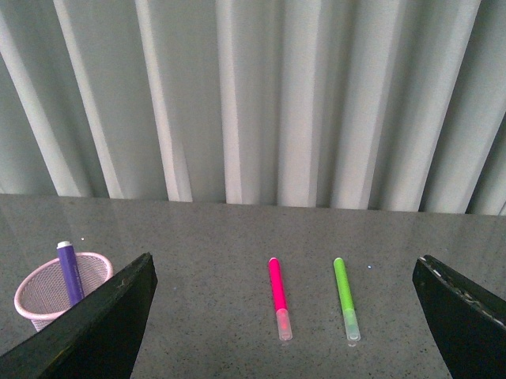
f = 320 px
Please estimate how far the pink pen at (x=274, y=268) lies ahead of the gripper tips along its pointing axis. 273 millimeters
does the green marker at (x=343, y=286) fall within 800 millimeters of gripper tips yes
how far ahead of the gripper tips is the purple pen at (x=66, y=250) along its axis 188 millimeters
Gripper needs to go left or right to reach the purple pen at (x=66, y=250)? left
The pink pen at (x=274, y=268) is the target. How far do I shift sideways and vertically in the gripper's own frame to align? right by 22 millimeters, down by 261 millimeters
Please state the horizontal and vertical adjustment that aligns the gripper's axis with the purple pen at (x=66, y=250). left by 214 millimeters, down by 156 millimeters
